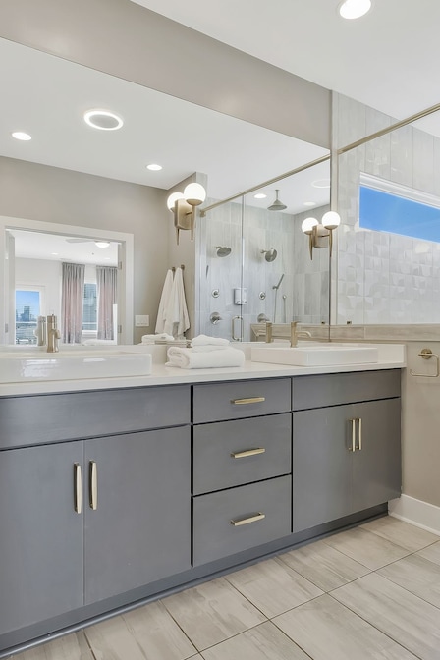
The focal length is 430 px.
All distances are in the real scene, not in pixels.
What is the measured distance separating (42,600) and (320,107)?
2.99 m

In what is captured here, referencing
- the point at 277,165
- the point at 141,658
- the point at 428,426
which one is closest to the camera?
the point at 141,658

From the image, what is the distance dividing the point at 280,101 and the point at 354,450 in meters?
2.05

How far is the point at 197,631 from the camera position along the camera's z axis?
1.40 m

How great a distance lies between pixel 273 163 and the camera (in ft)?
8.55

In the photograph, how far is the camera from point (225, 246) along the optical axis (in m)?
2.38

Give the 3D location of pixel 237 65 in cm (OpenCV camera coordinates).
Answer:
(10, -147, 247)

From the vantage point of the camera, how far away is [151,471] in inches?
59.3

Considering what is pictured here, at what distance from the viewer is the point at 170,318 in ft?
7.14

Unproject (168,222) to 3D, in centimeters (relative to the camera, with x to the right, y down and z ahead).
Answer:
(-25, -53, 216)

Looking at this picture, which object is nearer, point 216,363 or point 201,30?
point 216,363

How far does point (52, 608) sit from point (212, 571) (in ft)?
2.11

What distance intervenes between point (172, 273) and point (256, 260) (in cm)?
59

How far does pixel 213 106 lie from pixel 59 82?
0.81 meters

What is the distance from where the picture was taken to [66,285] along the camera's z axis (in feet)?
6.12

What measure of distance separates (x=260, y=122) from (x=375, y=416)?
1775 mm

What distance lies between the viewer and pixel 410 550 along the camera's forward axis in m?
1.95

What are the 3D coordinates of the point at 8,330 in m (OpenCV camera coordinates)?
(-0.85, 0.00, 1.75)

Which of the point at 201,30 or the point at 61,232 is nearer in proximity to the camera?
the point at 61,232

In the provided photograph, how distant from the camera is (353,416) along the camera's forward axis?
2.11 m

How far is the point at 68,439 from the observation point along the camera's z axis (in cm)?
136

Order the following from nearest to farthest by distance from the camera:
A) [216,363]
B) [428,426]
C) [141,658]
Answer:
1. [141,658]
2. [216,363]
3. [428,426]

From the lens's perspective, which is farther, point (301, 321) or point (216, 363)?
point (301, 321)
